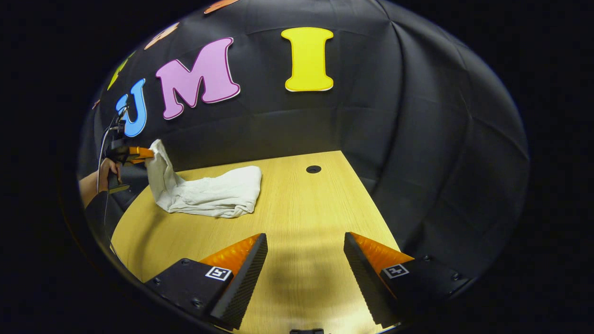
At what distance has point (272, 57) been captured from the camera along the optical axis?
0.370 meters

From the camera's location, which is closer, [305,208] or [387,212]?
[305,208]

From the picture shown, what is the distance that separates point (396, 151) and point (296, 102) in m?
0.451

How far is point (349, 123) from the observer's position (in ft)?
1.833

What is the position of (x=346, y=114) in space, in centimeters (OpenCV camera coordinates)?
(19.0, -23.3, 53.1)

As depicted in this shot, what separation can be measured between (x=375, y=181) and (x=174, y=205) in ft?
2.949

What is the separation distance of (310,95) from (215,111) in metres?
0.356

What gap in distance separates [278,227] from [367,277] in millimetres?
293

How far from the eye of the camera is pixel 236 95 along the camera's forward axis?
0.451 meters

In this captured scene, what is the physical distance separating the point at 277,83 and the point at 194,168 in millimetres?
608

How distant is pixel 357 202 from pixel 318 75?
1.543 ft

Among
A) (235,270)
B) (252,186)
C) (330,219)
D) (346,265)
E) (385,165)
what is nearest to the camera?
(235,270)

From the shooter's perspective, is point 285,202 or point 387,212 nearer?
point 285,202

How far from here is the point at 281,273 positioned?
22.1 cm

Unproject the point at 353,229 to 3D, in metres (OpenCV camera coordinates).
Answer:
(0.124, 0.156, 0.292)

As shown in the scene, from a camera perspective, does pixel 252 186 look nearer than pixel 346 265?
No

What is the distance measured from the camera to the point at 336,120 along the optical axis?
55.1 cm

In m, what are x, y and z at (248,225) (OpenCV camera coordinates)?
(-0.125, 0.168, 0.348)

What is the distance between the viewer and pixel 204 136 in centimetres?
54.6

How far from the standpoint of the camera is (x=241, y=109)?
19.37 inches

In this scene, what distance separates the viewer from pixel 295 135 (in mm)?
590

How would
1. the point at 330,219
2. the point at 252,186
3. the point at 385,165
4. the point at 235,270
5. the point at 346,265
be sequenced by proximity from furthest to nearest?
the point at 385,165 → the point at 252,186 → the point at 330,219 → the point at 346,265 → the point at 235,270

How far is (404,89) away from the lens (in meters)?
0.395
